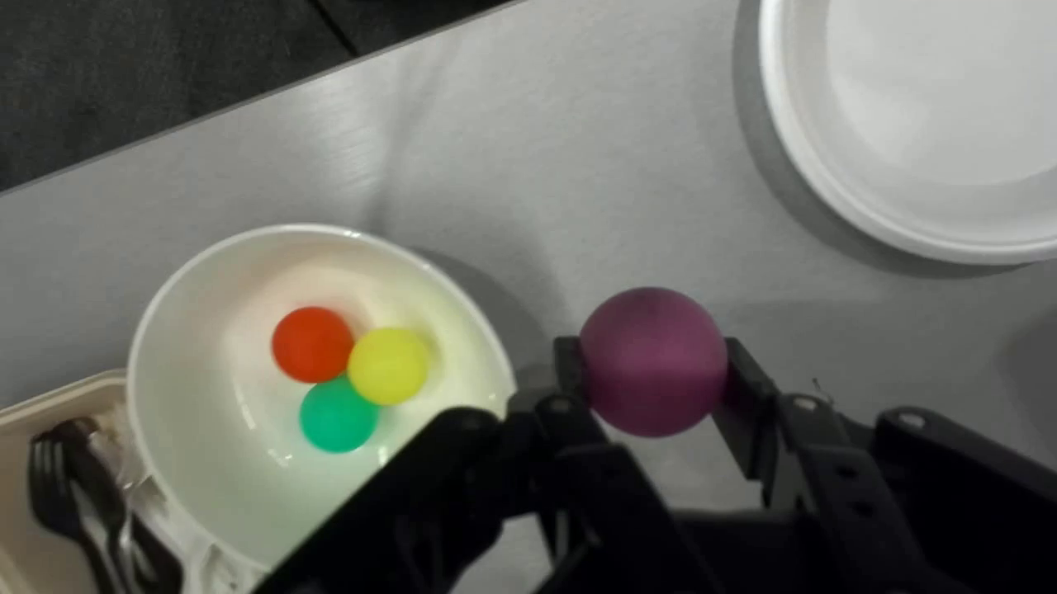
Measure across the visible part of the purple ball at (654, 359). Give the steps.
Real span ≈ 3.9 cm
Edge pixels: (646, 287), (663, 437)
Apparent span = sqrt((663 - 646)^2 + (437 - 287)^2) = 151 px
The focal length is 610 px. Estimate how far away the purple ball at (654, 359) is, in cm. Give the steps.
Depth = focal length * real span / apparent span = 610 * 3.9 / 151 = 15.8 cm
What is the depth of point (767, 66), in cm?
28.5
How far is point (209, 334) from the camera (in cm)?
30.4
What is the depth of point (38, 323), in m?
0.352
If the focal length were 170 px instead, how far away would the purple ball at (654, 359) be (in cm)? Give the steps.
Depth = focal length * real span / apparent span = 170 * 3.9 / 151 = 4.4 cm
